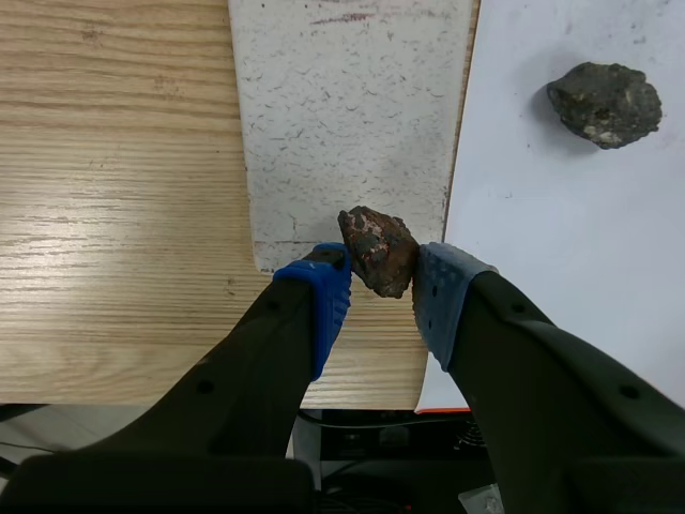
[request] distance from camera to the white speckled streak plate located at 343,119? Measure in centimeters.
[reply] 11.7 centimeters.
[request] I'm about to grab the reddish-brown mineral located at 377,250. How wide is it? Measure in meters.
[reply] 0.021 meters.
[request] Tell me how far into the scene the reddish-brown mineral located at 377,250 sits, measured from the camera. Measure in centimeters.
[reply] 12.7 centimeters.
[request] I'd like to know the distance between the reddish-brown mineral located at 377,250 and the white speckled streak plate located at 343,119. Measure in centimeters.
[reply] 3.9 centimeters.
